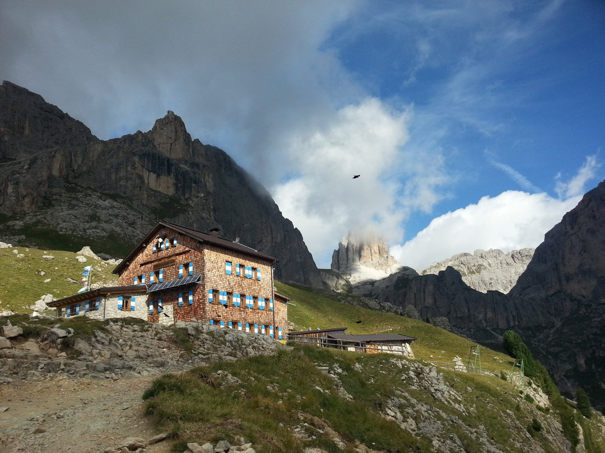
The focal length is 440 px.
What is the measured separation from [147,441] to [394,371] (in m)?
31.8

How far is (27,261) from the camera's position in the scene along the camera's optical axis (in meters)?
71.6

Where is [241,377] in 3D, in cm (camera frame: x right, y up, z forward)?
(-362, -900, 2622)

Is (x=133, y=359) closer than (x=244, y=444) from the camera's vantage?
No

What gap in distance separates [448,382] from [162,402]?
120ft

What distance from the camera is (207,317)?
4400 centimetres

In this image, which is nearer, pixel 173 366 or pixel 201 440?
pixel 201 440

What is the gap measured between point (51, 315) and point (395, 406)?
131 ft

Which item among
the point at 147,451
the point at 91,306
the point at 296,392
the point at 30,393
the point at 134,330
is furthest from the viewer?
the point at 91,306

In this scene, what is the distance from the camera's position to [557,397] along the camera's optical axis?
7169 centimetres

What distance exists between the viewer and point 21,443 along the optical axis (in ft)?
53.1

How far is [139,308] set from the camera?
4747cm

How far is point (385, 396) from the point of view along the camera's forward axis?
36938 mm

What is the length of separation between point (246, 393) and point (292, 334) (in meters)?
39.8

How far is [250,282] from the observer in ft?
167

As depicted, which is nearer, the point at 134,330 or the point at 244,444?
the point at 244,444

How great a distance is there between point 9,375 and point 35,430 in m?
7.11

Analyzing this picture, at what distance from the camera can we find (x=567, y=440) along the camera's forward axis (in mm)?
56656

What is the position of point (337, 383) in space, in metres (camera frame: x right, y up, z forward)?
(2.76, -12.35, 34.69)

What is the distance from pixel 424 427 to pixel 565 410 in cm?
4516

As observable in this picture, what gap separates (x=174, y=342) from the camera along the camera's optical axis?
33.8 meters

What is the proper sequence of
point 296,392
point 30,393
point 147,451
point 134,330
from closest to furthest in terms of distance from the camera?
point 147,451 < point 30,393 < point 296,392 < point 134,330

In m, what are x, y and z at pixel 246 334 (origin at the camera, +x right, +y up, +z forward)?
(-4.99, -9.62, 39.00)
